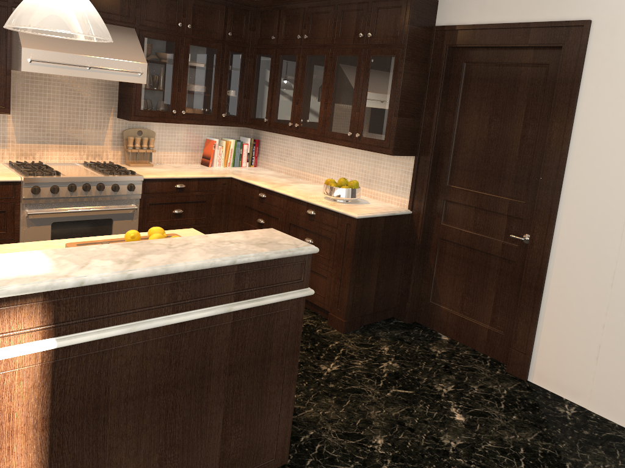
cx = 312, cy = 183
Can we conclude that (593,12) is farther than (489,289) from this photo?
No

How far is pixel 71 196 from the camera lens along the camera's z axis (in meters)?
4.16

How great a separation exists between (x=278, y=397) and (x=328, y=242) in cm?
194

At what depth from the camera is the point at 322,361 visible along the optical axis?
11.7 ft

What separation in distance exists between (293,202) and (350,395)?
1727 mm

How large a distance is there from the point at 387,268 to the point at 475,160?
1.07 m

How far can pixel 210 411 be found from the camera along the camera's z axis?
81.2 inches

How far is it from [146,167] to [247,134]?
1.28 meters

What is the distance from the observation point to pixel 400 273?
436cm

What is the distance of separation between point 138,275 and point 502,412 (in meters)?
2.43

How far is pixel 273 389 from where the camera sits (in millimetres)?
2257

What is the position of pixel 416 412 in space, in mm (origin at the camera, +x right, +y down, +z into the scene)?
(591, 1307, 3062)

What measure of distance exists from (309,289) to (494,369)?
208 centimetres

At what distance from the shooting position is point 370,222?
157 inches

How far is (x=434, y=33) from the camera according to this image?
4056 millimetres

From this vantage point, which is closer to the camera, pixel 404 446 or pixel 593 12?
pixel 404 446

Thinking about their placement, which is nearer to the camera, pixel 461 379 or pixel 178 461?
pixel 178 461

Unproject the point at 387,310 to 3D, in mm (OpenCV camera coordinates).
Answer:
(611, 1033, 4365)

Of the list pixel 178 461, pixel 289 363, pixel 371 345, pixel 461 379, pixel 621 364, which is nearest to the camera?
pixel 178 461

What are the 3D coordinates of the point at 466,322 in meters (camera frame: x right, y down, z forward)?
(1.15, 1.04, 4.02)

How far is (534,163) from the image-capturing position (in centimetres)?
359

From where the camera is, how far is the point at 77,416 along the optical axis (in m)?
1.72

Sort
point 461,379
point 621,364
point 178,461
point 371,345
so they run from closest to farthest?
point 178,461, point 621,364, point 461,379, point 371,345
